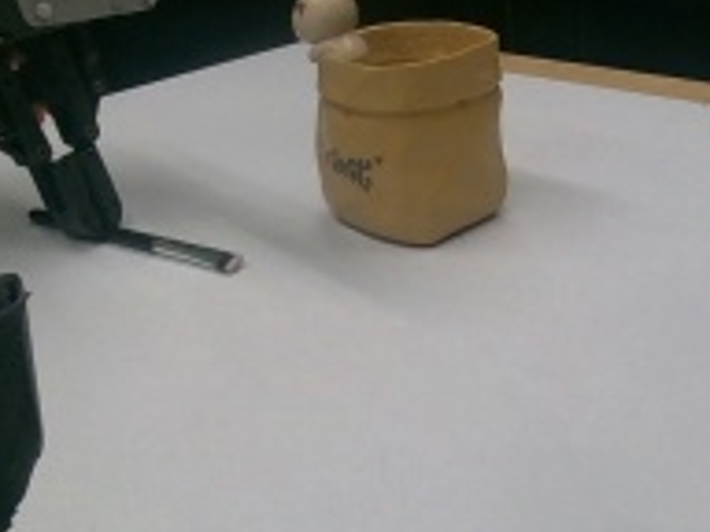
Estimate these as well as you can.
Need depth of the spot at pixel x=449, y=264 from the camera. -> 31.7 cm
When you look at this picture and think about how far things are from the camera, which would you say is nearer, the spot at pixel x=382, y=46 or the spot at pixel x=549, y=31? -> the spot at pixel x=382, y=46
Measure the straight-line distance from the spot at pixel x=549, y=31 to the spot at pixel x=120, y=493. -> 118.2 cm
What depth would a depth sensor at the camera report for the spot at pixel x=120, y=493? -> 22.1 cm
